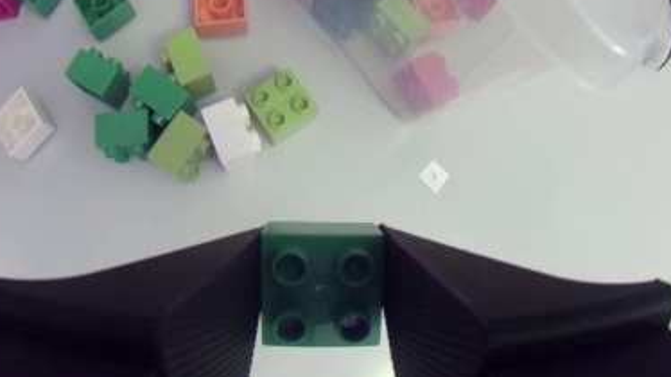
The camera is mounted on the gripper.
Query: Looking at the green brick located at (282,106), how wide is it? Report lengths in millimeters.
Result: 32 millimeters wide.
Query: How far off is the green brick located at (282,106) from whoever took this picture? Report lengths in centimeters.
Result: 22.8 centimeters, roughly.
